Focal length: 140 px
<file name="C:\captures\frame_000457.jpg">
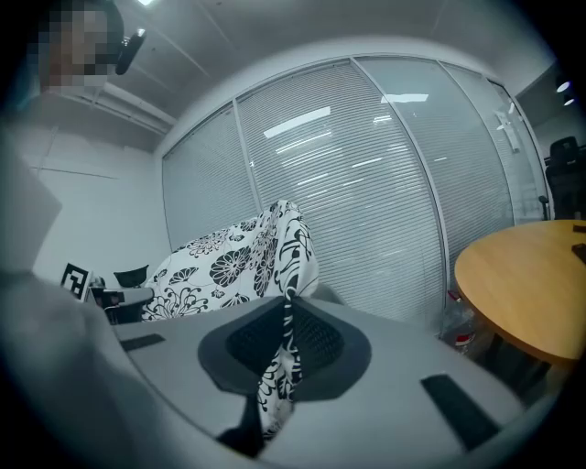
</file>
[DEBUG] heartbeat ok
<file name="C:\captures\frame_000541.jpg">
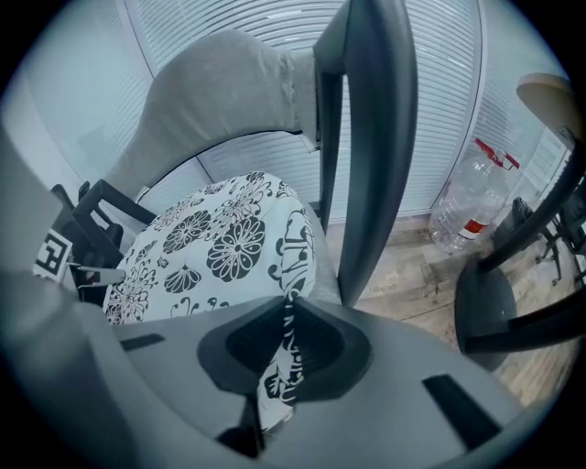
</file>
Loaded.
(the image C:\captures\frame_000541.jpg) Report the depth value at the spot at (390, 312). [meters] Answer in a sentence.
In camera coordinates, the spot at (390, 312) has a depth of 0.440 m.
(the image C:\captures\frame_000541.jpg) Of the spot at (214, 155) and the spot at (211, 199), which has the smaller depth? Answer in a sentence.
When the spot at (214, 155) and the spot at (211, 199) are compared by distance to the camera, the closer is the spot at (211, 199).
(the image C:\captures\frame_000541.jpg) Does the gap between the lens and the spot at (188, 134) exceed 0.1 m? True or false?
true
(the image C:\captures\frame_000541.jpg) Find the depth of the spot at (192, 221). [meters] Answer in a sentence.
By my estimate, the spot at (192, 221) is 0.198 m from the camera.
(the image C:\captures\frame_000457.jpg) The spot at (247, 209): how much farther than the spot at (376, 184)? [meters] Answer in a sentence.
Along the viewing axis, the spot at (247, 209) lies beyond the spot at (376, 184) by 0.079 m.
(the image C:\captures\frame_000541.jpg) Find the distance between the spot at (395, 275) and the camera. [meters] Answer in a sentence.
The camera sees the spot at (395, 275) at a depth of 0.507 m.
